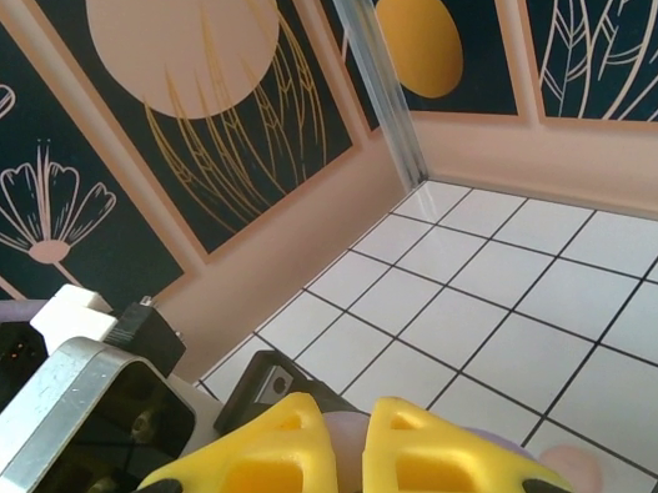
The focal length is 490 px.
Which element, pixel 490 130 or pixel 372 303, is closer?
pixel 372 303

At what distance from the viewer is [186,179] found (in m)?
0.688

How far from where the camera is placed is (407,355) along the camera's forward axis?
0.578 metres

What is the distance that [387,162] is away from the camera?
2.944 ft

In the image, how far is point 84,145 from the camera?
60.4 cm

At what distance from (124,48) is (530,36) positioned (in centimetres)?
49.8

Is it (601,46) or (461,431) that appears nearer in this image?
(461,431)

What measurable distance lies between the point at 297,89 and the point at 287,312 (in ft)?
1.117

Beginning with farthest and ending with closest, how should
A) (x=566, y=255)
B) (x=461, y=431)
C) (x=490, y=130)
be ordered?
(x=490, y=130) → (x=566, y=255) → (x=461, y=431)

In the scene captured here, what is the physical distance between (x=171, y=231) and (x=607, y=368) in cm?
55.5

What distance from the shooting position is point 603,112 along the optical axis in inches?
23.09

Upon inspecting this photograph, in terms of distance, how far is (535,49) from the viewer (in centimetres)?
60.3

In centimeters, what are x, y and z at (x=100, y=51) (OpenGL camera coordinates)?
(-27.3, 23.3, -59.1)

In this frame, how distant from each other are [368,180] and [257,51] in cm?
29.3

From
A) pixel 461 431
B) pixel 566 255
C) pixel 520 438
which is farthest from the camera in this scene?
pixel 566 255

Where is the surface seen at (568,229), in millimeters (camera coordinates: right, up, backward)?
(311, 23, -631)

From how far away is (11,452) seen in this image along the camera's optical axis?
11.7cm

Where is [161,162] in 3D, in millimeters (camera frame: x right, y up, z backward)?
(-224, 112, -664)

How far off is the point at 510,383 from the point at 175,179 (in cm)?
49.3

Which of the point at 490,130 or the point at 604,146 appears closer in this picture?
the point at 604,146

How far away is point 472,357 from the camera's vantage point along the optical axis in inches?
21.16

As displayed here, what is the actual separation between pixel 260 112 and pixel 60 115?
0.265 metres

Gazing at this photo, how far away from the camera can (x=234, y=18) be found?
674 millimetres
